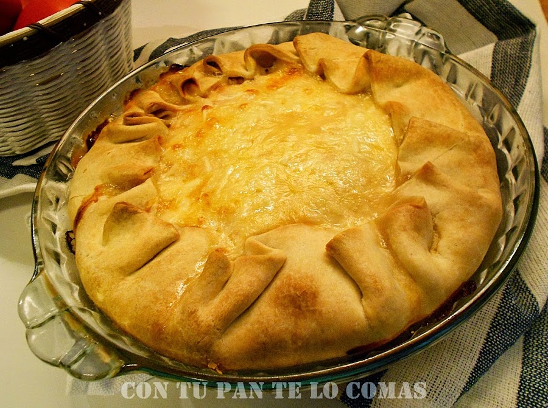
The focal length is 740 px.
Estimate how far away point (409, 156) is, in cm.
41.2
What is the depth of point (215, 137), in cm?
44.2
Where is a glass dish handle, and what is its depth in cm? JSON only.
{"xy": [62, 334], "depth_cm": 36.6}
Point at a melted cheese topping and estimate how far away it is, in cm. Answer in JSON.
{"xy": [276, 159], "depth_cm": 41.9}
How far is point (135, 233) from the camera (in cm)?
38.9
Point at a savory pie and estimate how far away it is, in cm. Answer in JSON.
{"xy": [282, 206], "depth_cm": 39.5}
